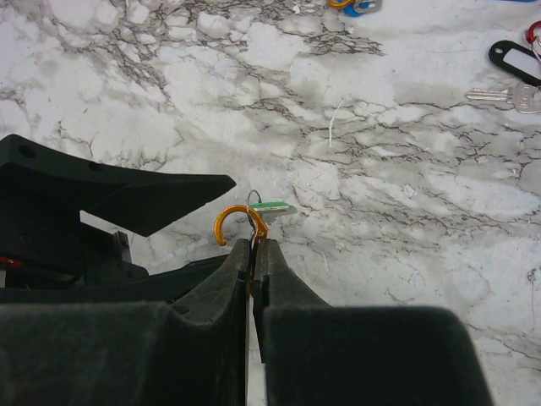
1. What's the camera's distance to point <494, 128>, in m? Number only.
0.245
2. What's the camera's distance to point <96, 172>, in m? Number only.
0.179
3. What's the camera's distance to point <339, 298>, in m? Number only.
0.261
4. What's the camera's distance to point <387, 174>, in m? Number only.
0.262
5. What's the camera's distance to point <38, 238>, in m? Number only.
0.158
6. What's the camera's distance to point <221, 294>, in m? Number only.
0.085
